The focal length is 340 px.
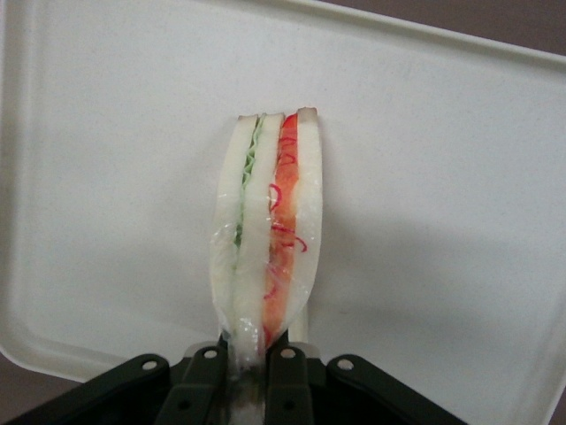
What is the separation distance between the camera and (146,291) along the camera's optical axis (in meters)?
0.234

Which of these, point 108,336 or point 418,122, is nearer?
point 418,122

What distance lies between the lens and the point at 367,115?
0.201 metres

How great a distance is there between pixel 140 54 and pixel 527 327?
295 mm

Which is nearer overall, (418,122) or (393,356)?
(418,122)

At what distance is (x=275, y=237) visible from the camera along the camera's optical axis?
0.438 ft

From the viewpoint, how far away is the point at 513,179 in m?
0.202

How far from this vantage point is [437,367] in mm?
229

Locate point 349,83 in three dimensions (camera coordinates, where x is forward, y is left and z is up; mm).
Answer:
(199, -37, 77)

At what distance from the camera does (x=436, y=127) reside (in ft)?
0.656

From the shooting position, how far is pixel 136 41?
20.2 centimetres

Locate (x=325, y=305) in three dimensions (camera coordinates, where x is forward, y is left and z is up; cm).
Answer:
(22.6, -2.6, -5.8)

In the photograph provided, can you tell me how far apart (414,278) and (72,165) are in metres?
0.231

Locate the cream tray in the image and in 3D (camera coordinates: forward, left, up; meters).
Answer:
[106, 177], at (0.220, 0.115, 0.026)

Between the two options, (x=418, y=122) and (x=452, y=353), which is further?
(x=452, y=353)

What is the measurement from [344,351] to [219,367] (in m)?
0.143

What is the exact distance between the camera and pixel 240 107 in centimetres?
20.6

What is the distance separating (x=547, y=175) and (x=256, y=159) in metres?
0.174

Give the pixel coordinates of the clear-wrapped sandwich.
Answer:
(265, 240)
